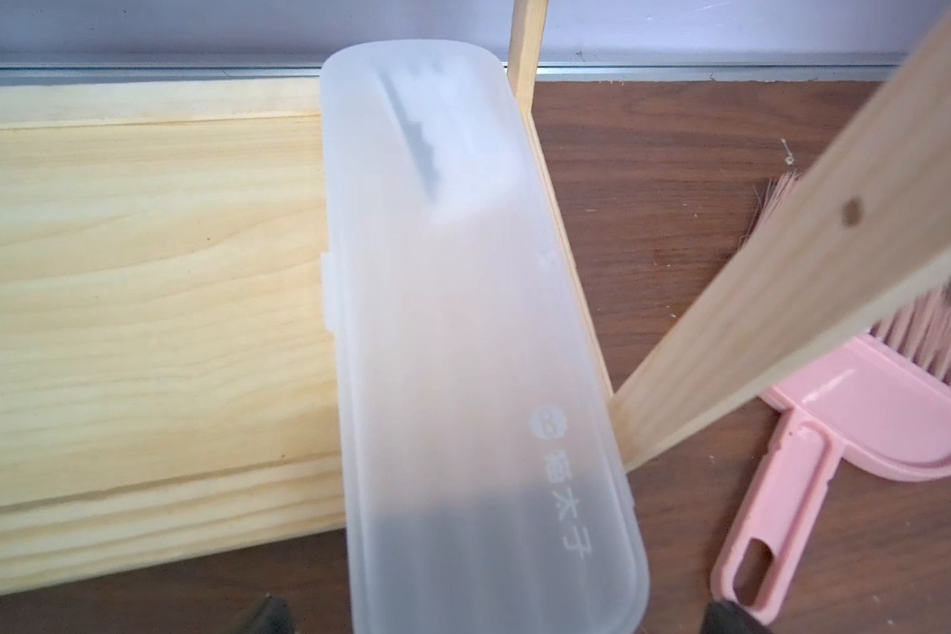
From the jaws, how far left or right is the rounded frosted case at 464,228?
1.2 cm left, roughly.
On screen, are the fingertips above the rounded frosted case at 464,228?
No.
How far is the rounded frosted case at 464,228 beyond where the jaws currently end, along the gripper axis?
Still 8.1 cm.
